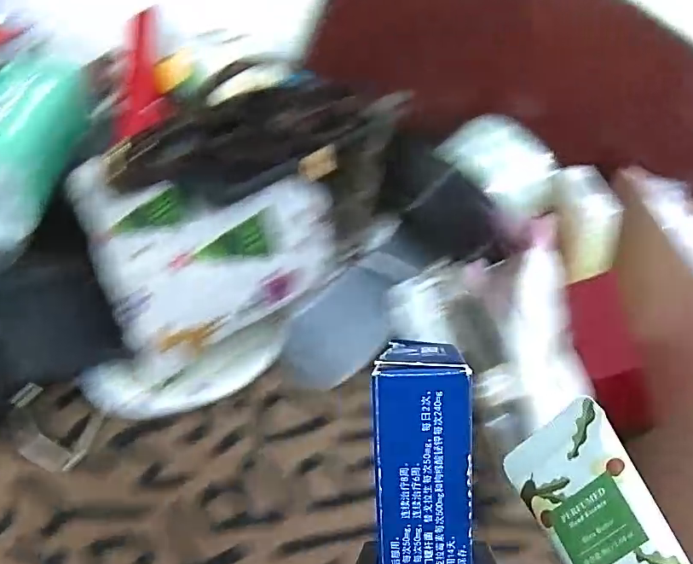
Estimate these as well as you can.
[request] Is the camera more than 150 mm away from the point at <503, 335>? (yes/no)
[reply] Yes
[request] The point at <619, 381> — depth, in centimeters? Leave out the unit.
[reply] 32.1
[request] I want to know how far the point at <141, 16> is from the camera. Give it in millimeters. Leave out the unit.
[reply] 364
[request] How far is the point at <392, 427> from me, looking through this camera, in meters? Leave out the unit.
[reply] 0.106
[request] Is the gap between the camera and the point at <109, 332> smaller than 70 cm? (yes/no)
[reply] Yes
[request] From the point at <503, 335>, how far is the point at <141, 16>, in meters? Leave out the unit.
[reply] 0.300
